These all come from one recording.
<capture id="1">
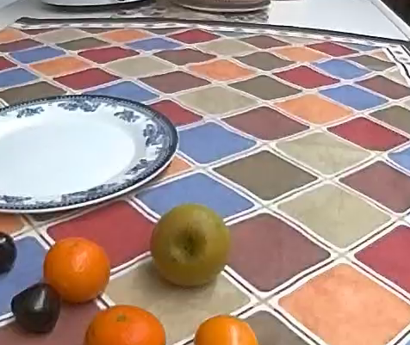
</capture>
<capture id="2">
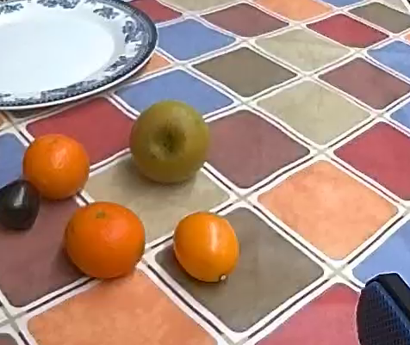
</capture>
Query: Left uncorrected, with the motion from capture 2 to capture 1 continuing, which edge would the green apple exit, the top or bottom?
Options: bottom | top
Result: bottom
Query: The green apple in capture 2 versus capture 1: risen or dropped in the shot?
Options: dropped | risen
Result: risen
